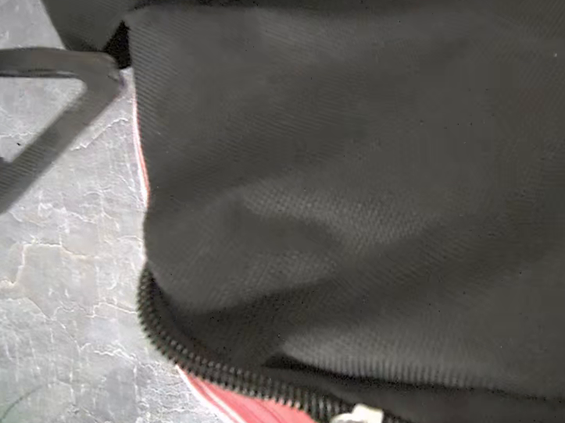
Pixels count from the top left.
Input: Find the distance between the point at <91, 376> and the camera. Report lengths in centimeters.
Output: 44.5 centimeters
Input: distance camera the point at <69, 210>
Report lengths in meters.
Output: 0.442 meters
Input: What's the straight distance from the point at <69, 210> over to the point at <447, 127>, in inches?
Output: 13.8 inches
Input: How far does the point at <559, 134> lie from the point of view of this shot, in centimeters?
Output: 14.7 centimeters
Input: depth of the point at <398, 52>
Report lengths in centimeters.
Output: 16.9 centimeters
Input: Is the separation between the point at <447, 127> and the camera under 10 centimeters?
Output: no
